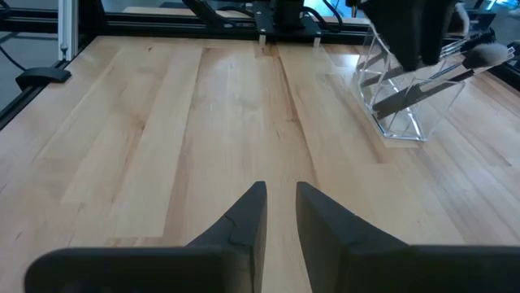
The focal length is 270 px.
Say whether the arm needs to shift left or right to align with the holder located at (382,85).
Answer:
right
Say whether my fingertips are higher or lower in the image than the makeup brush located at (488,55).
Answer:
lower
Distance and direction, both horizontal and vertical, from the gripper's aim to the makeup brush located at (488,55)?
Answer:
8.5 inches to the right; 2.0 inches up
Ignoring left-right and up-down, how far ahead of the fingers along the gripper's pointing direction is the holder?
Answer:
~10.5 inches
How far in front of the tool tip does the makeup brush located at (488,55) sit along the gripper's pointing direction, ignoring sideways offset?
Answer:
~7.0 inches
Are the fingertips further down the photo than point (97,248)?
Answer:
no
